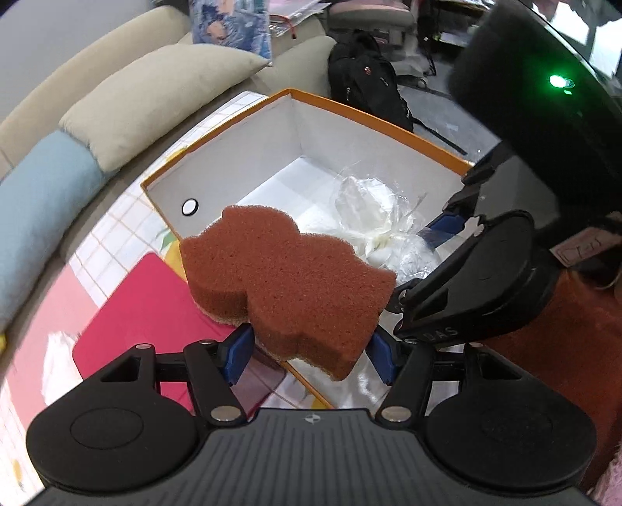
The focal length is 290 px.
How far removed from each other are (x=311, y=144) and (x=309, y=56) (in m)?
0.580

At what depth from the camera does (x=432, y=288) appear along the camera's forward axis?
12.1 cm

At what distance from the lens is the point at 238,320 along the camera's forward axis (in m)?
0.142

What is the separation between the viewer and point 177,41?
893 mm

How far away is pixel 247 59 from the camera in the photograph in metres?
0.541

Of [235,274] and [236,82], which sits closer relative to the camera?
[235,274]

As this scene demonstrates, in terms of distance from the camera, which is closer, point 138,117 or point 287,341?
point 287,341

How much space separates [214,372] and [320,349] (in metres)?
0.052

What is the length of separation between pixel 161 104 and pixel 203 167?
315mm

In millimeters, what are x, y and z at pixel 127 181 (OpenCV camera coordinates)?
(-359, -152, 467)

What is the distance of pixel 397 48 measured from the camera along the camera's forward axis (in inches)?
48.39

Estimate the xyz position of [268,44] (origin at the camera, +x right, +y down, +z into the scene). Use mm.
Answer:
(-119, -589, 625)

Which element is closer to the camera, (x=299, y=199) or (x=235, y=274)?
(x=235, y=274)

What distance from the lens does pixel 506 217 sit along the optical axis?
0.304ft

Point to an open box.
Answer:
(371,120)

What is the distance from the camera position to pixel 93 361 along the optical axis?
15.6 centimetres

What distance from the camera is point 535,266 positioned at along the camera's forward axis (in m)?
0.066

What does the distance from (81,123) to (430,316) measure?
0.725 meters
